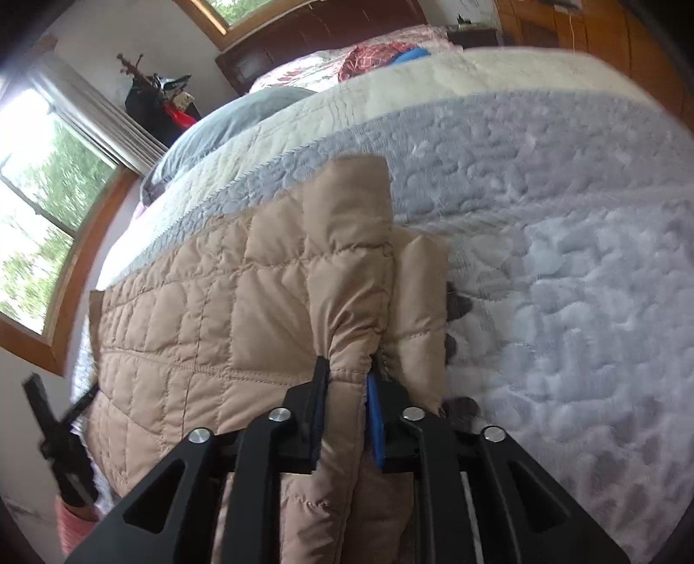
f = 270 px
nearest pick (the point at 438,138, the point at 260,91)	point at 438,138
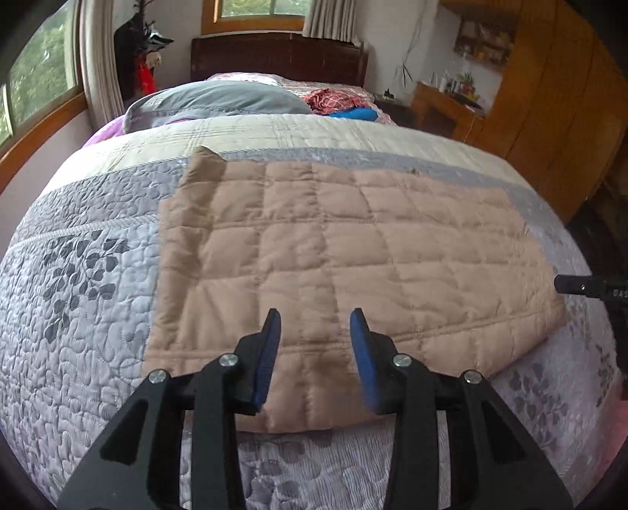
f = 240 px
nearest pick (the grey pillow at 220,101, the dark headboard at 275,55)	grey pillow
